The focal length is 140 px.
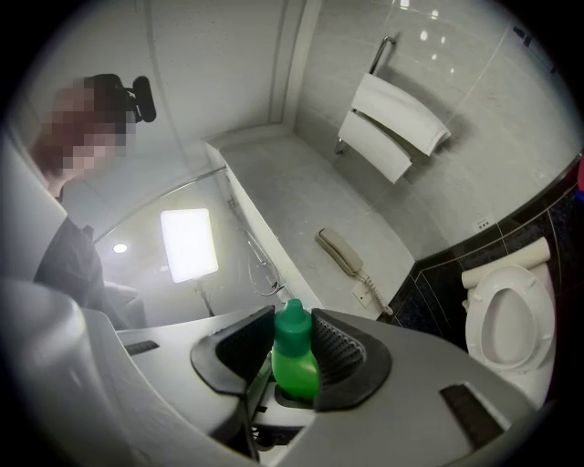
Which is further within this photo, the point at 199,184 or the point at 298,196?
the point at 199,184

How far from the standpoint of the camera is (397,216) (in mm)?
622

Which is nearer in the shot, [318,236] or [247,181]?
[318,236]

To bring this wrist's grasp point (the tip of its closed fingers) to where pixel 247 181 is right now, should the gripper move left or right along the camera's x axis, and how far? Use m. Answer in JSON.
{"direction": "left", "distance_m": 0.222}

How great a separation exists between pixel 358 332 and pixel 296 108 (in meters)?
1.182

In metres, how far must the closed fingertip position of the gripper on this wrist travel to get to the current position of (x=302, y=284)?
0.468

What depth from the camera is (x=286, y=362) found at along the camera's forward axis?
8.6cm

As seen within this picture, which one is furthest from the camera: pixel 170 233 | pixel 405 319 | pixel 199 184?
pixel 199 184

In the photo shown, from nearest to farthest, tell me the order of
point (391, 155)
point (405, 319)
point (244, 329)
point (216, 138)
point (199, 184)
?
point (244, 329)
point (391, 155)
point (405, 319)
point (216, 138)
point (199, 184)

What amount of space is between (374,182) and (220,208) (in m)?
1.219

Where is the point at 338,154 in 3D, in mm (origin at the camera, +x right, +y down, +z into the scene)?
(267, -491, 737)

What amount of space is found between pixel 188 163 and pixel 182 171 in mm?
73

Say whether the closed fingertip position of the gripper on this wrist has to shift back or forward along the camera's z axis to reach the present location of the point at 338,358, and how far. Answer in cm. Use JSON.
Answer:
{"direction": "back", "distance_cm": 3.7}

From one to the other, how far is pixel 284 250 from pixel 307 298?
258 mm

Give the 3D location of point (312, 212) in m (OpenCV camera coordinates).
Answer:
(0.088, -0.113, 0.631)

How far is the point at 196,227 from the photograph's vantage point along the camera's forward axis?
2.389 ft

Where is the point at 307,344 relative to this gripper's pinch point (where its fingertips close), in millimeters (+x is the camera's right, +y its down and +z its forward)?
(17, 28, -18)

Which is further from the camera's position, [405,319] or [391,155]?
[405,319]

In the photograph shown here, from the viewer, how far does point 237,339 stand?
0.203 feet

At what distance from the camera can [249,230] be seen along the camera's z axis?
42.24 inches

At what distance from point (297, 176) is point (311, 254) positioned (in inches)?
17.21

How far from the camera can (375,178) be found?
62.8cm

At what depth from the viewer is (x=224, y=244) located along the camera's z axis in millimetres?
1055

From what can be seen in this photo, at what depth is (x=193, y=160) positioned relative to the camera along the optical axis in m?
0.742

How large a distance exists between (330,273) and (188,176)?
1.105 metres

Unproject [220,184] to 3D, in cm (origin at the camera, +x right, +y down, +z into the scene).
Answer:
(-61.3, -43.4, 103.9)

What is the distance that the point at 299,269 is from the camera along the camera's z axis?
0.511m
